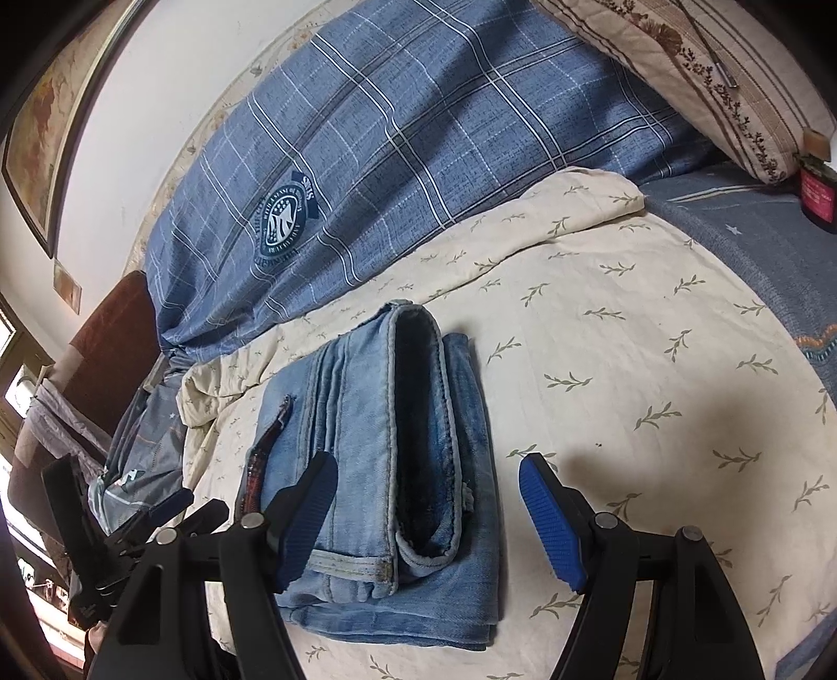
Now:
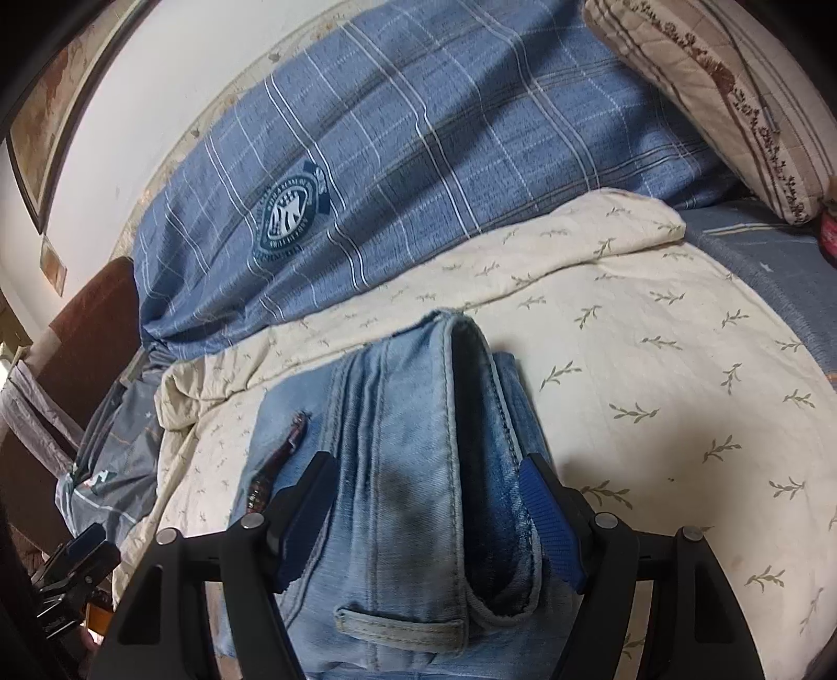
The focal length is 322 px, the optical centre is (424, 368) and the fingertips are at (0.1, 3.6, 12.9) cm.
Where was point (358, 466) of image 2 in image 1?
[326, 434]
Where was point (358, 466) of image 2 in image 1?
[326, 435]
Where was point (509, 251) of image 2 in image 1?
[475, 238]
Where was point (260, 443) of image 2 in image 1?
[262, 426]
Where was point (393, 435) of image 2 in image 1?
[350, 408]
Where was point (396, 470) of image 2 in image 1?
[351, 436]
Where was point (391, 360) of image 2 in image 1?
[351, 347]
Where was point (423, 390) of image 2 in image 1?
[374, 370]
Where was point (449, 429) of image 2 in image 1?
[388, 399]
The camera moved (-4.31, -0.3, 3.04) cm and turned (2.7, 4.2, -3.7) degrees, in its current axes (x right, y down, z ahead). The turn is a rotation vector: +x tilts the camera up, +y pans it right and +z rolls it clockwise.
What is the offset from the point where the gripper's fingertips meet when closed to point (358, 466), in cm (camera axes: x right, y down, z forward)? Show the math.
In image 1: (326, 434)
Lens distortion: small
Without the rotation = (326, 434) rotated by (-2.7, -4.2, 3.7) degrees = (294, 444)
Parallax in x = 294 - 358 = -64 px
Pixels from centre = 294 - 424 = -130 px
Depth = (focal length * move right - pixels from centre * move ahead) / parallax = (322 * (-4.31) - (-130) * 3.04) / (-64) = (-1387.82 - (-395.2)) / (-64) = -992.62 / (-64) = 15.5 cm
Right of the camera ≈ -3.3 cm
Down from the camera ≈ 4.9 cm
Offset = (right, down, depth) - fingertips = (-3.3, 4.9, 15.5) - (0.1, 3.6, 12.9) = (-3.4, 1.3, 2.6) cm
Between the fingers? no
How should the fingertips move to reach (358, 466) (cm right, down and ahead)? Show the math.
In image 1: (326, 435)
Lens distortion: small
Without the rotation = (326, 435) rotated by (-2.7, -4.2, 3.7) degrees = (294, 445)
Parallax in x = 294 - 358 = -64 px
Pixels from centre = 294 - 424 = -130 px
Depth = (focal length * move right - pixels from centre * move ahead) / parallax = (322 * (-4.31) - (-130) * 3.04) / (-64) = (-1387.82 - (-395.2)) / (-64) = -992.62 / (-64) = 15.5 cm
Right of the camera ≈ -3.3 cm
Down from the camera ≈ 4.9 cm
Offset = (right, down, depth) - fingertips = (-3.3, 4.9, 15.5) - (0.1, 3.6, 12.9) = (-3.4, 1.3, 2.6) cm
Between the fingers? no
